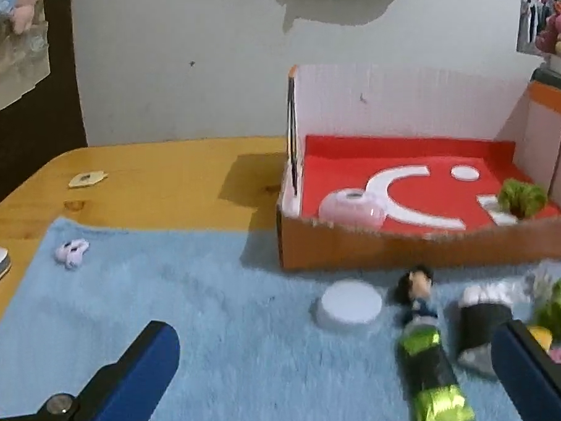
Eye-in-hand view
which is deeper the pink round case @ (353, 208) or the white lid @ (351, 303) The pink round case.
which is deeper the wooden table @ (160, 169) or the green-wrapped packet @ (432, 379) The wooden table.
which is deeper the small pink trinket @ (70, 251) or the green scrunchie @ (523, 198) The green scrunchie.
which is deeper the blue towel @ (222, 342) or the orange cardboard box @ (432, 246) The orange cardboard box.
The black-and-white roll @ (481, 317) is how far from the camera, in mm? ~195 mm.
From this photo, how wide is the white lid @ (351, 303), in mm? ~38 mm.
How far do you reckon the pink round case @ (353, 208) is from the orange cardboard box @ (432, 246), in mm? ~70 mm.
